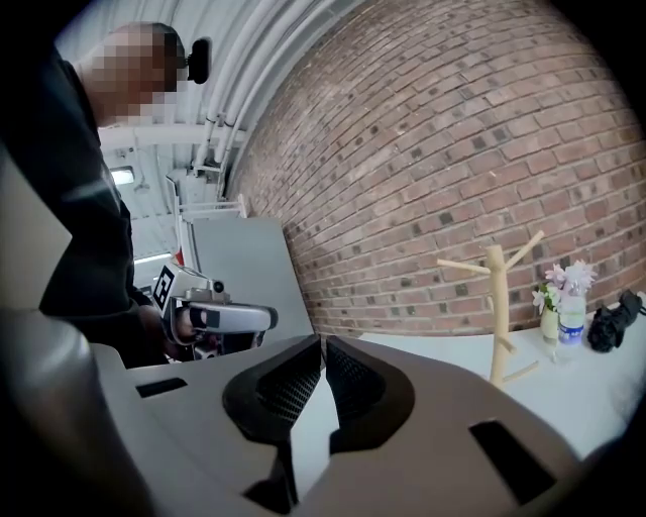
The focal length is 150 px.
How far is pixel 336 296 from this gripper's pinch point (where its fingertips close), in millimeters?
714

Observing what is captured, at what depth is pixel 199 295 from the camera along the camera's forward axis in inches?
6.71

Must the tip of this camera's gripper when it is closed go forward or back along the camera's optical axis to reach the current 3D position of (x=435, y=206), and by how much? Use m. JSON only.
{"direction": "forward", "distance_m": 0.305}

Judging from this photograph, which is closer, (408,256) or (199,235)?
(408,256)

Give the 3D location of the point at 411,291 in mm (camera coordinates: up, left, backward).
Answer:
(-122, -333, -517)

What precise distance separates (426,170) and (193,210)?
161.9 centimetres

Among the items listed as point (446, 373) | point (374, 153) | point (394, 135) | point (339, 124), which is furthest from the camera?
point (339, 124)

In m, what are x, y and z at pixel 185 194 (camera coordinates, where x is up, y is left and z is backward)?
(0.902, 1.921, -1.614)

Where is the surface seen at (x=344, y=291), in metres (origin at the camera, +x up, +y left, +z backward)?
(-0.164, -0.112, -0.752)

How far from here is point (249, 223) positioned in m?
0.794

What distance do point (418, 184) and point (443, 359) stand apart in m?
0.569

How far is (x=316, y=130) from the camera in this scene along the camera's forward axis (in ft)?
2.207

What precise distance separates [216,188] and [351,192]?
2.100m

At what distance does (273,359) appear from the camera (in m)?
0.072

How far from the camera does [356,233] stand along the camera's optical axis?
0.644 m

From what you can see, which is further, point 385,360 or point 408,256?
point 408,256

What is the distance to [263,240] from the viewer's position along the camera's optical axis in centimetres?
83.2

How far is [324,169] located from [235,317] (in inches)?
30.12

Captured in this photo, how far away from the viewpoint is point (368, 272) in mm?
637

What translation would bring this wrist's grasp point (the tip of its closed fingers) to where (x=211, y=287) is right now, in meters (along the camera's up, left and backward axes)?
(0.010, 0.159, -0.090)

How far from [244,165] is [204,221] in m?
1.168

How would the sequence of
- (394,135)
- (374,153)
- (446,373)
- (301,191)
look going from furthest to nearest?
(301,191) > (374,153) > (394,135) > (446,373)

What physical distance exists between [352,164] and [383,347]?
685 mm

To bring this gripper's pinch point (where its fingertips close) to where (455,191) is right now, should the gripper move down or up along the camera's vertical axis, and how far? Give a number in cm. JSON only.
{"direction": "up", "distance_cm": 26.0}

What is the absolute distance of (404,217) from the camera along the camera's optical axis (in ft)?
1.611

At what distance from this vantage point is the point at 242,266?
0.712 metres

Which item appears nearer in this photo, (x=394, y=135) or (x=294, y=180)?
(x=394, y=135)
